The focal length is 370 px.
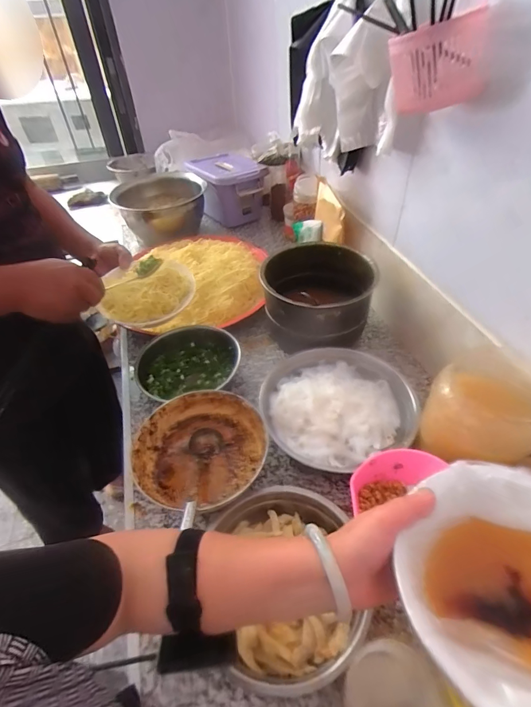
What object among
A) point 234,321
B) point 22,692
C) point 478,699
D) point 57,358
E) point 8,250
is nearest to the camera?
point 22,692

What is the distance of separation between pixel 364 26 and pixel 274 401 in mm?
623

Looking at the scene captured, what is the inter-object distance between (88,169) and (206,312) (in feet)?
5.022

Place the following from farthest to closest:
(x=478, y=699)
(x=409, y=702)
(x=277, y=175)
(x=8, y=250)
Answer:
(x=277, y=175) > (x=8, y=250) > (x=409, y=702) > (x=478, y=699)

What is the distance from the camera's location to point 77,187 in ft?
6.073

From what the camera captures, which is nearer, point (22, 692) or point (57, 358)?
point (22, 692)

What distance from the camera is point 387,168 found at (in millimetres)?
739

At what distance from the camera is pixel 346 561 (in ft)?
0.992

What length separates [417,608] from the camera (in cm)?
27.4

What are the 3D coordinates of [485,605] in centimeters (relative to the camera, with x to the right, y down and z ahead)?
(17.8, 20.4, 30.1)

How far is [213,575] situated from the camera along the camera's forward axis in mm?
306

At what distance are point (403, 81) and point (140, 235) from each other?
892 millimetres

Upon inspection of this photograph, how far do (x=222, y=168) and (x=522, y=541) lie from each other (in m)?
1.286

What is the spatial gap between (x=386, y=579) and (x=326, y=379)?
0.411m

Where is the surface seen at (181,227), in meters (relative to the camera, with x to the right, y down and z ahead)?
(-0.269, -0.405, 1.189)

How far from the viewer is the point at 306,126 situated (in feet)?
2.850

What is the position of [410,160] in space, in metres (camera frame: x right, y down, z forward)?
(0.260, -0.347, 0.667)

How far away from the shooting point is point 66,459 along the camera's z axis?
880 mm

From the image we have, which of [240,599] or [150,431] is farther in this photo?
[150,431]

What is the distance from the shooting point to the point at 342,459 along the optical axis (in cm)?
59.9

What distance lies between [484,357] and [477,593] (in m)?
0.289

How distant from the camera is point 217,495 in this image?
55.8cm
